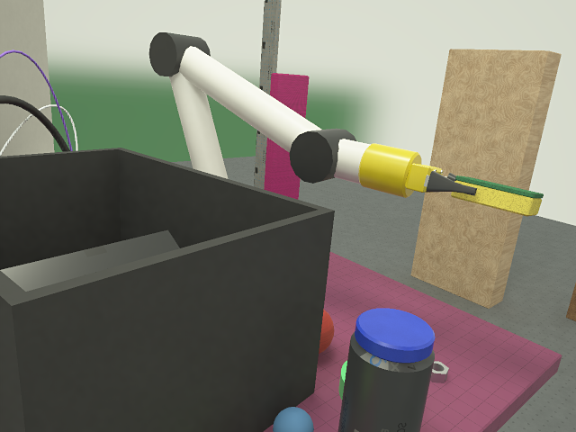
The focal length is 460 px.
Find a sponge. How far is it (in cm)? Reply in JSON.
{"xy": [500, 196], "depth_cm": 54.1}
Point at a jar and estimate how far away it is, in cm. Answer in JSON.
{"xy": [387, 373], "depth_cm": 36.4}
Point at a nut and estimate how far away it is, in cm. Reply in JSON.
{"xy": [439, 373], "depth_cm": 56.4}
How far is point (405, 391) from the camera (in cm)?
36.7
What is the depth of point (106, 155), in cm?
68.0
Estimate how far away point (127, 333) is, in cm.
30.6
